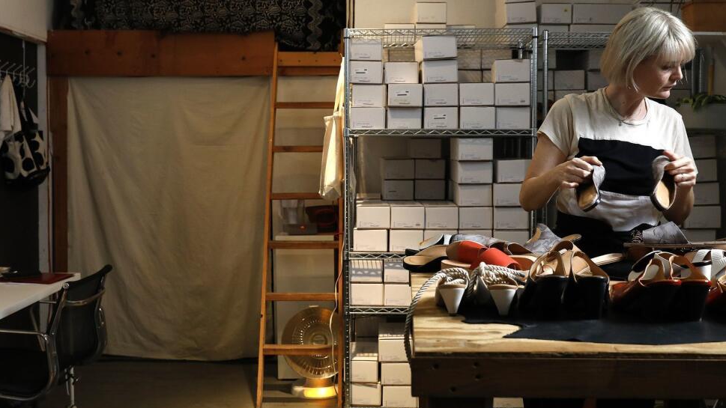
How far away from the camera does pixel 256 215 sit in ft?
16.3

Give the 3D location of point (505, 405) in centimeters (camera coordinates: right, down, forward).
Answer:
(68, 96, 372)

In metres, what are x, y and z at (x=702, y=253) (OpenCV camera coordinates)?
(0.65, 0.09, 1.48)

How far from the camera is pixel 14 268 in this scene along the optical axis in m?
4.59

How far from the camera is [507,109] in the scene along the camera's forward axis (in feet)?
11.8

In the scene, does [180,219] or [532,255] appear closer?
[532,255]

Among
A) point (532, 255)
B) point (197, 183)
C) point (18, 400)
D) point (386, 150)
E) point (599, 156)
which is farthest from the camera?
point (197, 183)

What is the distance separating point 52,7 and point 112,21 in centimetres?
41

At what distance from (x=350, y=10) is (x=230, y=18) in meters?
0.79

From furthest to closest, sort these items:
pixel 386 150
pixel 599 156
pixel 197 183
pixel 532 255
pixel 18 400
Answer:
pixel 197 183 → pixel 386 150 → pixel 18 400 → pixel 599 156 → pixel 532 255

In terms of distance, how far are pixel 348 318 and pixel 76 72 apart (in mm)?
2423

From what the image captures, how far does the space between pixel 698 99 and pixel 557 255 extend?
8.32 feet

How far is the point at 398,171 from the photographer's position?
12.8 feet

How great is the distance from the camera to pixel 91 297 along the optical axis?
11.1 ft

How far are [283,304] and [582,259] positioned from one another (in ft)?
11.3

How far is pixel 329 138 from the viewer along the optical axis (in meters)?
3.96

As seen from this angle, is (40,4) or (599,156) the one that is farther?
(40,4)

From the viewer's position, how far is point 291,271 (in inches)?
186

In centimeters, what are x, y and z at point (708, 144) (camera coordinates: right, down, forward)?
(166, -28, 372)

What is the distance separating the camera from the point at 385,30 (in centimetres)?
362

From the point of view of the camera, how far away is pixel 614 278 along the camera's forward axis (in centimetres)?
162

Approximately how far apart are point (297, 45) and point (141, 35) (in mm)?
975

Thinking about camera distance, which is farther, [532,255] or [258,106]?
[258,106]
